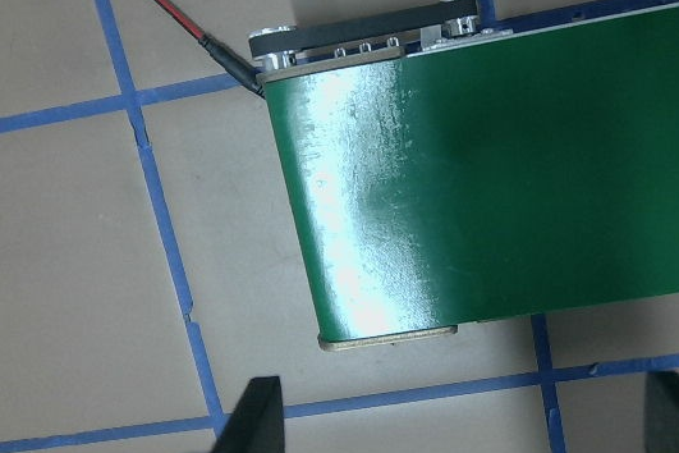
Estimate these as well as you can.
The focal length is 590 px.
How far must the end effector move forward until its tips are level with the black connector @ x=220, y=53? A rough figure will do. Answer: 0.23 meters
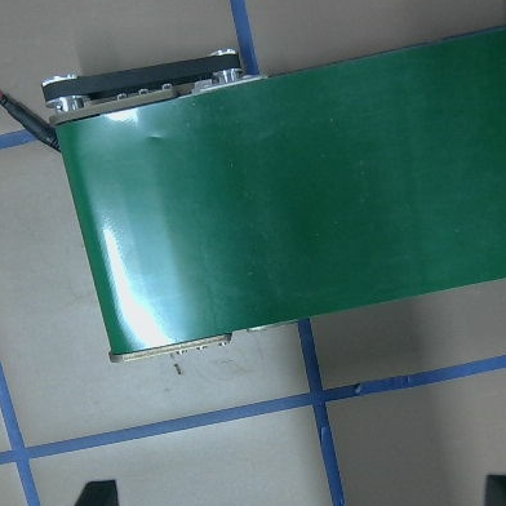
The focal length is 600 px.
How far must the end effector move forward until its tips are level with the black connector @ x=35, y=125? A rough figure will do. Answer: 0.28 meters
